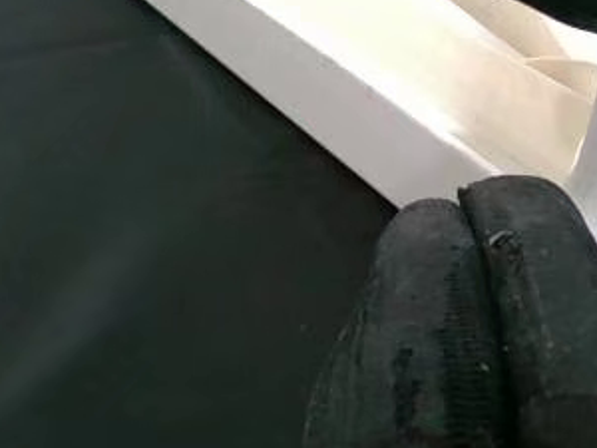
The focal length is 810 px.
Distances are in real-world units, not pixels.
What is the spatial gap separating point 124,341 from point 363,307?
15.3 centimetres

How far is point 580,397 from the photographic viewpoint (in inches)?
2.34

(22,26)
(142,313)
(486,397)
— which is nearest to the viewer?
(486,397)

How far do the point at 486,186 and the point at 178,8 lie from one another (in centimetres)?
24.1

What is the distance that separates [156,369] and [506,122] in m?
0.107

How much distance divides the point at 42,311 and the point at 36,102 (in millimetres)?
104

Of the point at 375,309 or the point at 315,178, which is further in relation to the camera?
the point at 315,178

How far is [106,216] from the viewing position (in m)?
0.251

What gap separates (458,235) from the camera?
0.258ft

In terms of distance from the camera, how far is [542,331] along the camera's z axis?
64 mm

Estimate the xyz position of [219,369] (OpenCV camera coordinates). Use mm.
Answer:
(-18, 35, 208)

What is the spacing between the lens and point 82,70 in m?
0.316

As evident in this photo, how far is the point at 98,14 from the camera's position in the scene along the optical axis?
0.352 m

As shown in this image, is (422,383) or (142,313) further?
(142,313)

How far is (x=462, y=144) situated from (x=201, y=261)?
3.20 inches

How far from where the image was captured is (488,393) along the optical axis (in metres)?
0.064

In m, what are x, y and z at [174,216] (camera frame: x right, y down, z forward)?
(-0.036, -0.003, 0.250)

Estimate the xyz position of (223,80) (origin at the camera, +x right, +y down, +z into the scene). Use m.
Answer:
(-0.027, -0.053, 0.305)

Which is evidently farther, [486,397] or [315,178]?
[315,178]

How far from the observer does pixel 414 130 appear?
0.690 feet

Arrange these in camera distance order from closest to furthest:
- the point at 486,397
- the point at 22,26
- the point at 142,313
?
the point at 486,397
the point at 142,313
the point at 22,26

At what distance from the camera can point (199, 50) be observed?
1.069ft

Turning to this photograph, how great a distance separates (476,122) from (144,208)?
102 mm
